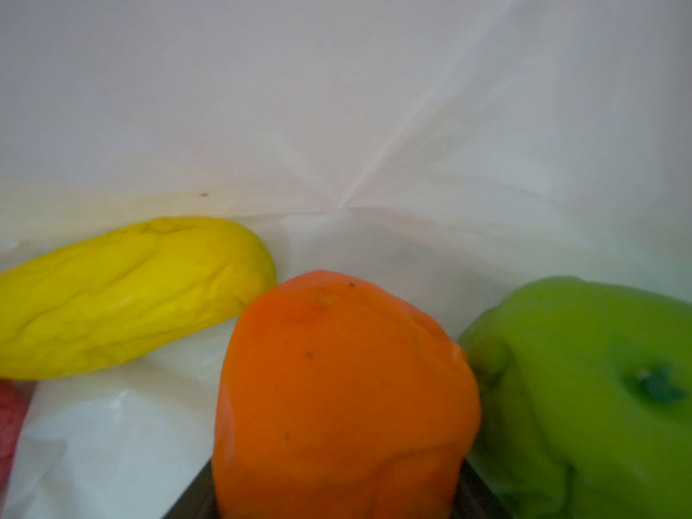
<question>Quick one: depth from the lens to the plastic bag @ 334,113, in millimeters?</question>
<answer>184 mm</answer>
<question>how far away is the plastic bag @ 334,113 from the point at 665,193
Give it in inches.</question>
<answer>7.0 in</answer>
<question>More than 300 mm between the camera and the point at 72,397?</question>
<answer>nope</answer>
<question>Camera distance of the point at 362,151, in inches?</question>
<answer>6.7 in</answer>
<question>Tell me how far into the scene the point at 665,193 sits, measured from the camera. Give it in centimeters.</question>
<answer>15.4 cm</answer>
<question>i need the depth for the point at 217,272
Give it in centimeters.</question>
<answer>10.6 cm</answer>
